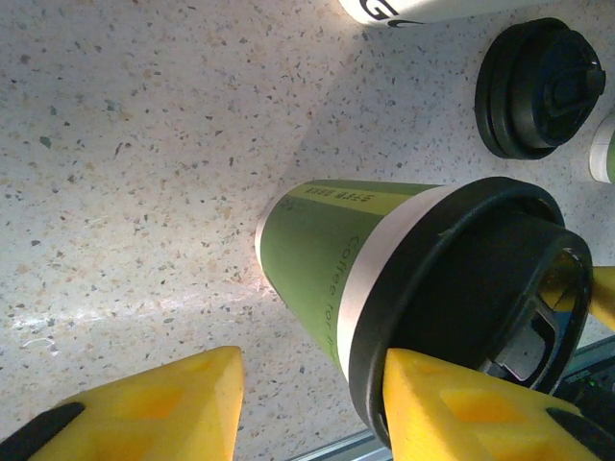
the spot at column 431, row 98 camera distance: 0.226 metres
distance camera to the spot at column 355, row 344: 0.094 metres
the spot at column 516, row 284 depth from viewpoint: 0.082 metres
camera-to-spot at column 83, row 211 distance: 0.152 metres
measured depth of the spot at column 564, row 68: 0.231 metres
